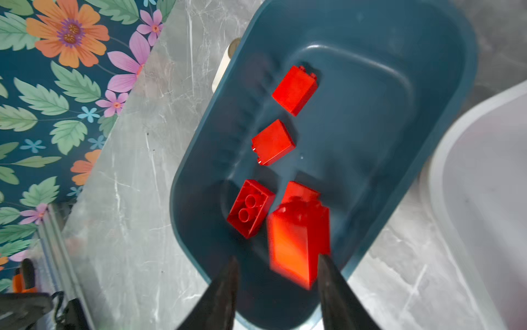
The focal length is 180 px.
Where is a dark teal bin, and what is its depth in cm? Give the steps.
Location: (428, 85)
Edge pixels: (221, 79), (401, 199)
Span in the image = sqrt((401 - 221)**2 + (199 - 79)**2) = 216 px
Actual span ~ 15.9 cm
Depth = focal length * actual span / span in the image = 180 * 15.9 / 216 = 13.2 cm
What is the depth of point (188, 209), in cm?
19.4
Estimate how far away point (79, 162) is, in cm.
40.2
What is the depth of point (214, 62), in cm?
26.6
